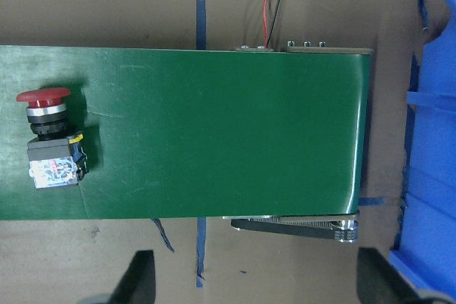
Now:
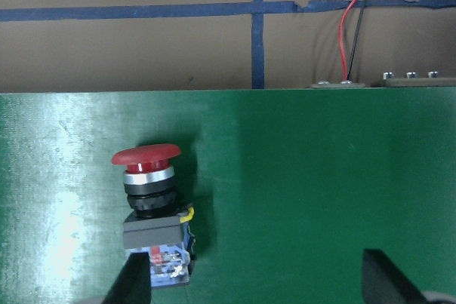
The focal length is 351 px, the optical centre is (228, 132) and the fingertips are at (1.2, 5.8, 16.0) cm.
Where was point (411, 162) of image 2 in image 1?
[293, 112]
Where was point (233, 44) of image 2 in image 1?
[181, 9]
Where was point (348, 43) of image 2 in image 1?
[271, 13]
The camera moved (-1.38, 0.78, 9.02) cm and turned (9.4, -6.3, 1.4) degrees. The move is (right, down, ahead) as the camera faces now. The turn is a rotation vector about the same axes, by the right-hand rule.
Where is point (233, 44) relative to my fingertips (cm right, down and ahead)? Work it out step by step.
Match in image 1: (181, 9)
Lens distortion: small
Corrected for the turn = (181, 9) rotated by (-9.4, 6.3, -1.4) degrees = (219, 72)
Parallax in y = 72 - 44 = 28 px
Pixels from centre = 72 - 132 = -60 px
Depth = (focal length · move down - pixels from centre · move ahead) / parallax = (351 · 0.78 - (-60) · 9.02) / 28 = (273.78 - (-541.2)) / 28 = 814.98 / 28 = 29.1 cm
Right of the camera = (x - centre x) · depth / focal length = (233 - 228) · 29.1 / 351 = 0.4 cm
Down from the camera = (y - centre y) · depth / focal length = (44 - 132) · 29.1 / 351 = -7.3 cm
From the fingertips = (right, down, depth) - fingertips = (0.4, -7.3, 29.1) - (1.2, 5.8, 16.0) = (-0.8, -13.1, 13.1) cm
Between the fingers? no
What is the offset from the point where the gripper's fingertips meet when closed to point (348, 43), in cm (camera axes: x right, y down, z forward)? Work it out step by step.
Match in image 1: (271, 13)
Lens distortion: small
Corrected for the turn = (271, 13) rotated by (-9.4, 6.3, -1.4) degrees = (306, 71)
Parallax in x = 306 - 348 = -42 px
Pixels from centre = 306 - 228 = 78 px
Depth = (focal length · move right - pixels from centre · move ahead) / parallax = (351 · (-1.38) - 78 · 9.02) / (-42) = (-484.38 - 703.56) / (-42) = -1187.94 / (-42) = 28.3 cm
Right of the camera = (x - centre x) · depth / focal length = (348 - 228) · 28.3 / 351 = 9.7 cm
Down from the camera = (y - centre y) · depth / focal length = (43 - 132) · 28.3 / 351 = -7.2 cm
From the fingertips = (right, down, depth) - fingertips = (9.7, -7.2, 28.3) - (1.2, 5.8, 16.0) = (8.5, -13.0, 12.3) cm
Between the fingers? no
